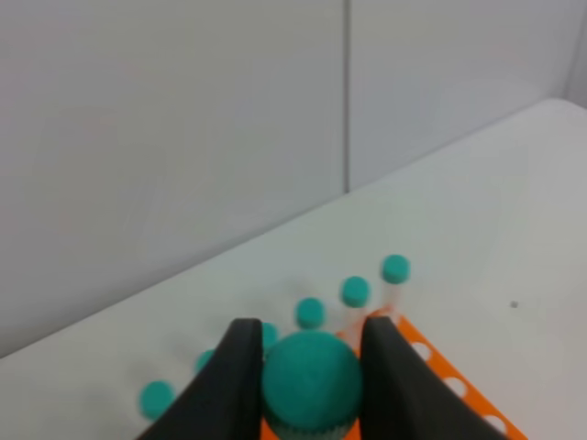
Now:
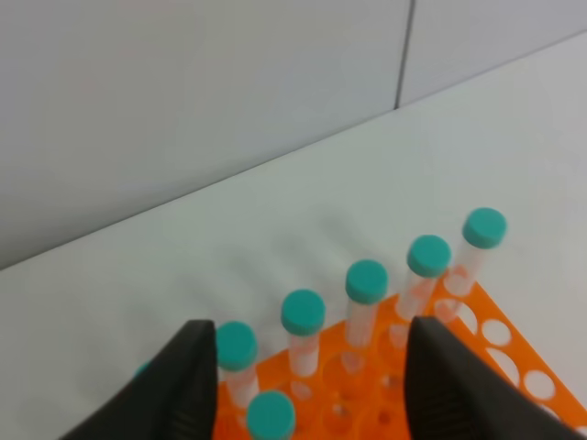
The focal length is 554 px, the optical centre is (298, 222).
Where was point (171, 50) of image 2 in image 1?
[175, 176]
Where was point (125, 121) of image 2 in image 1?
[142, 228]
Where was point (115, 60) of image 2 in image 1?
[136, 185]
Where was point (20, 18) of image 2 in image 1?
[73, 164]
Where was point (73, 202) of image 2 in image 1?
[102, 292]
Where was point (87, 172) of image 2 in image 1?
[114, 268]
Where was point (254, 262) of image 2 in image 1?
hidden
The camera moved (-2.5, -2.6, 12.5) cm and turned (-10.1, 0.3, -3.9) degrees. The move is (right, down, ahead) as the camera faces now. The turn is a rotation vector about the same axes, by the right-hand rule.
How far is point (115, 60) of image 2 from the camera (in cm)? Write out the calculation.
Match in image 1: (136, 185)
Lens distortion: small
With the camera's turn undone = (136, 185) rotated by (10.1, -0.3, 3.9) degrees = (134, 73)
Shift in x = 134 - 115 = 19 px
Pixels from centre = 134 - 298 = -164 px
Depth = (focal length * move right - pixels from centre * move ahead) / shift = (554 * (-2.5) - (-164) * 12.5) / 19 = (-1385 - (-2050)) / 19 = 665 / 19 = 35.0 cm
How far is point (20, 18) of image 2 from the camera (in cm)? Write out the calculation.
Match in image 1: (73, 164)
Lens distortion: small
With the camera's turn undone = (73, 164) rotated by (10.1, -0.3, 3.9) degrees = (69, 46)
Shift in x = 69 - 20 = 49 px
Pixels from centre = 69 - 298 = -229 px
Depth = (focal length * move right - pixels from centre * move ahead) / shift = (554 * (-2.5) - (-229) * 12.5) / 49 = (-1385 - (-2862.5)) / 49 = 1477.5 / 49 = 30.2 cm
